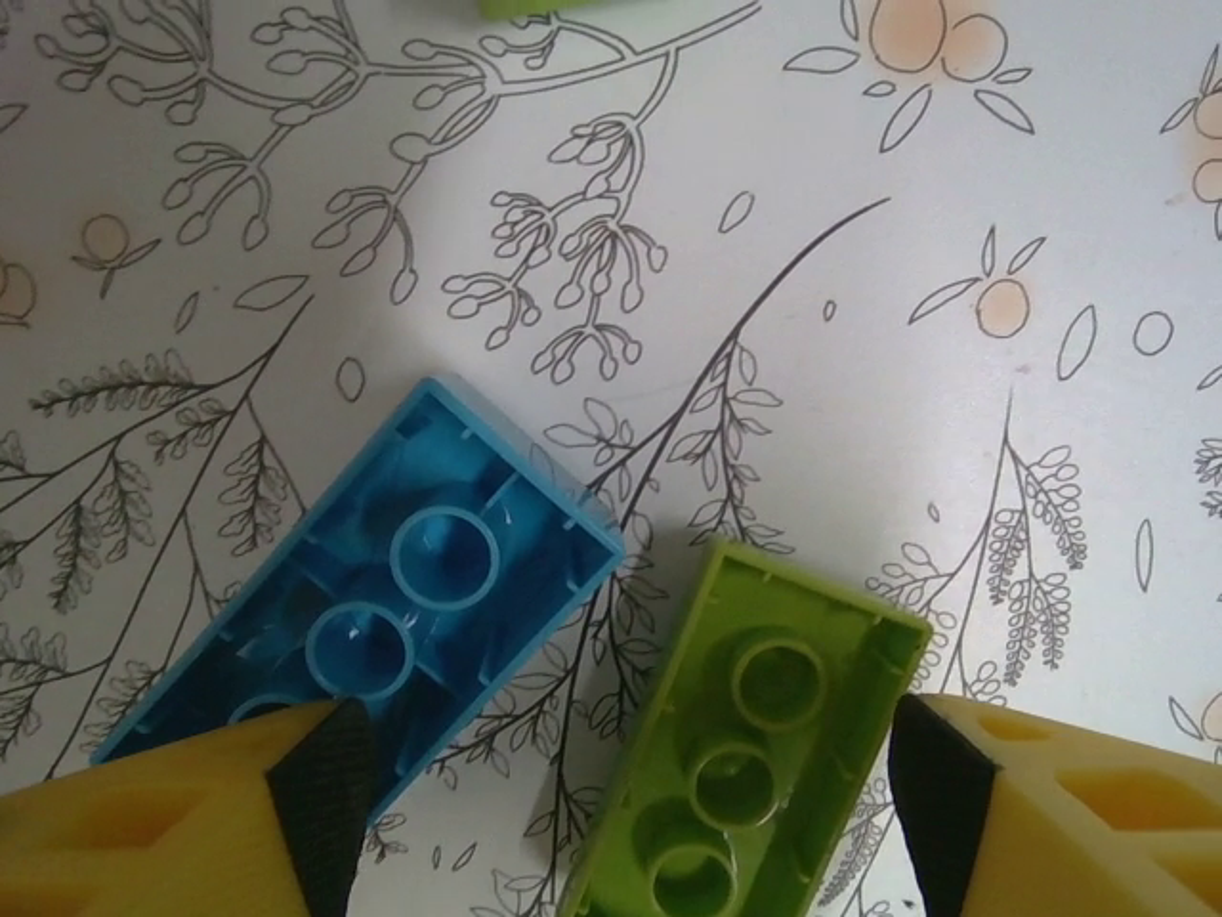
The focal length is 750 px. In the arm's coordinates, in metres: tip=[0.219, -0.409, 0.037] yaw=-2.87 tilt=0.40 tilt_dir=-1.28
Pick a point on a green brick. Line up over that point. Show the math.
Green brick: pixel (745, 768)
Going straight down, the gripper lands at: (631, 686)
Gap right in the image ≈ 0.016 m
Gap up in the image ≈ -0.012 m
Image right, in the arm's axes = (cos(yaw), sin(yaw)) = (cos(-2.87), sin(-2.87)) = (-0.963, -0.268)
Image up, in the arm's axes = (-sin(yaw), cos(yaw)) = (0.268, -0.963)
Move = gap right · image right + gap up · image up = 0.016 · (-0.963, -0.268) + (-0.012) · (0.268, -0.963) = (-0.019, 0.007) m
Goal = tip + move = (0.219, -0.409) + (-0.019, 0.007) = (0.200, -0.402) m
Distance to move = √((-0.019)² + 0.007²) = 0.02025 m
Lined up already (within 0.02 m)? 0.02025 ≥ 0.02, so no
